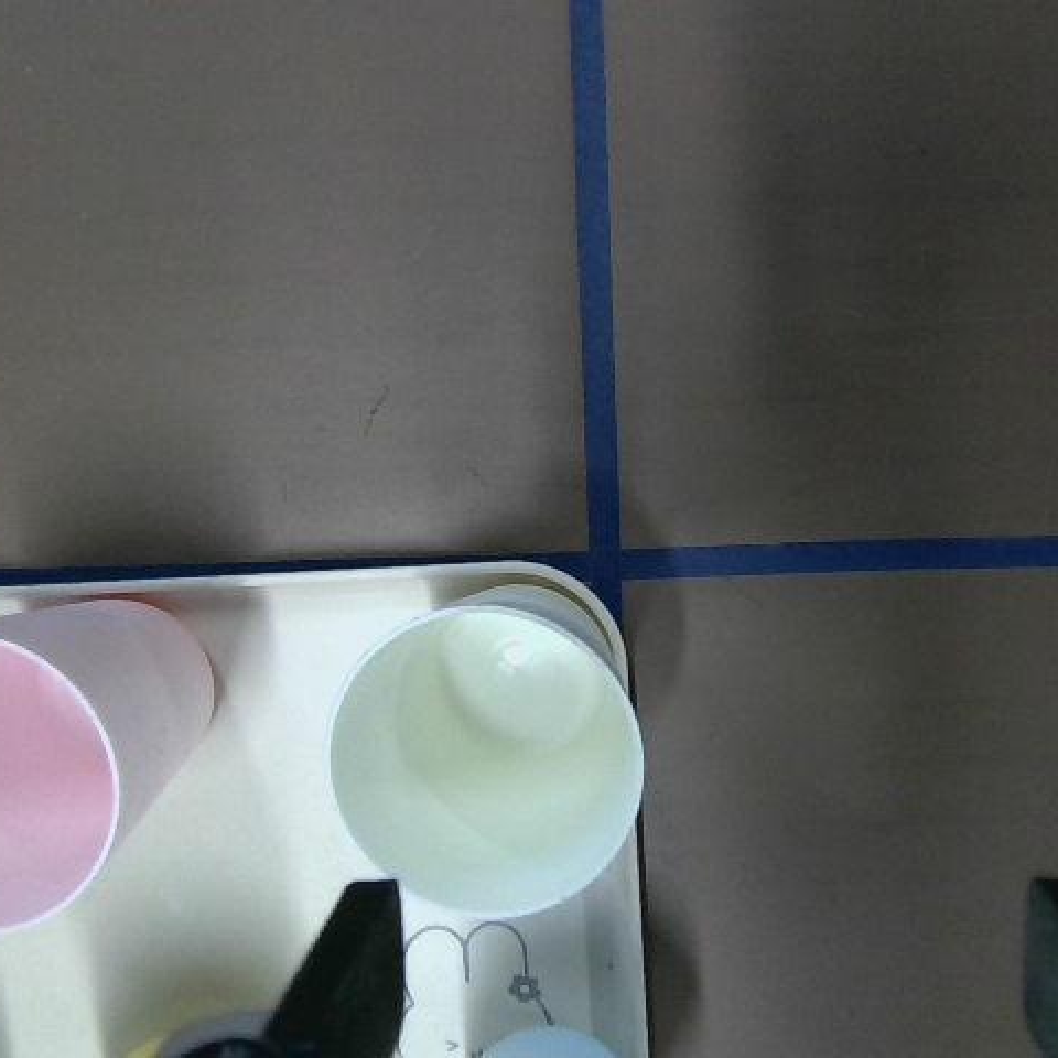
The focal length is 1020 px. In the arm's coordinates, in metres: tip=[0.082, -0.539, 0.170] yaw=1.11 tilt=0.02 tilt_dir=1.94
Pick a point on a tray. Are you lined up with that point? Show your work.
Tray: pixel (206, 909)
Where the gripper would land: (680, 660)
Gap right in the image: about -0.159 m
Gap up in the image: about -0.080 m
Image right, in the arm's axes = (cos(yaw), sin(yaw)) = (cos(1.11), sin(1.11)) = (0.445, 0.896)
Image up, in the arm's axes = (-sin(yaw), cos(yaw)) = (-0.896, 0.445)
Move = gap right * image right + gap up * image up = -0.159 * (0.445, 0.896) + (-0.080) * (-0.896, 0.445) = (0.001, -0.178) m
Target = tip + move = (0.082, -0.539) + (0.001, -0.178) = (0.083, -0.717) m
Length of the move = sqrt(0.001^2 + (-0.178)^2) = 0.178 m
Lined up (within 0.02 m)? 0.178 >= 0.02, so no
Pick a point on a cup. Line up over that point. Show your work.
Cup: pixel (18, 781)
Where the gripper would land: (680, 660)
Gap right in the image: about -0.195 m
Gap up in the image: about -0.023 m
Image right, in the arm's axes = (cos(yaw), sin(yaw)) = (cos(1.11), sin(1.11)) = (0.445, 0.896)
Image up, in the arm's axes = (-sin(yaw), cos(yaw)) = (-0.896, 0.445)
Move = gap right * image right + gap up * image up = -0.195 * (0.445, 0.896) + (-0.023) * (-0.896, 0.445) = (-0.066, -0.185) m
Target = tip + move = (0.082, -0.539) + (-0.066, -0.185) = (0.016, -0.724) m
Length of the move = sqrt((-0.066)^2 + (-0.185)^2) = 0.196 m
Lined up before the move (within 0.02 m)? 0.196 >= 0.02, so no
